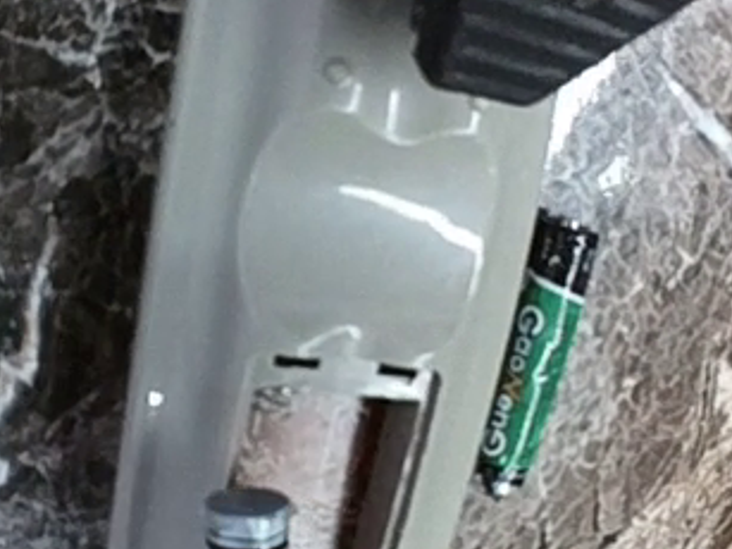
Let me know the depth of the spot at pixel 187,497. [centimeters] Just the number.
9
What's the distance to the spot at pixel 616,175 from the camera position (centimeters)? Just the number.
13
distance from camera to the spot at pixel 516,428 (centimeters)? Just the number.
12
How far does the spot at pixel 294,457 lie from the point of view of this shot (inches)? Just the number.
4
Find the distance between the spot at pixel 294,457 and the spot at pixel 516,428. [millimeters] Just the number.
37
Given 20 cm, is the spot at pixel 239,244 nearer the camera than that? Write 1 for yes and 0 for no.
1
